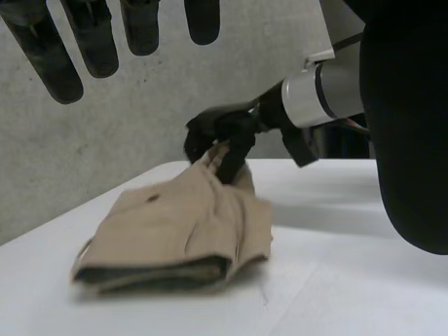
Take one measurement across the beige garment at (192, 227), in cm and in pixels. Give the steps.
Real size: about 22.8 cm
Opposite edges: (80, 283), (254, 197)
Size in the image = sqrt((254 - 80)^2 + (283 - 197)^2) = 194 px
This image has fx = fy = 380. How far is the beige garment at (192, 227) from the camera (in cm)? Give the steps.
Depth = focal length * real size / size in the image = 380 * 22.8 / 194 = 44.7 cm
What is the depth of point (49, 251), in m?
0.598
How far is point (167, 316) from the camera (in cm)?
38.5
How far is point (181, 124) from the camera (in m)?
1.046
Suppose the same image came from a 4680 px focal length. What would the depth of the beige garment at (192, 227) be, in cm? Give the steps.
Depth = focal length * real size / size in the image = 4680 * 22.8 / 194 = 550.0 cm
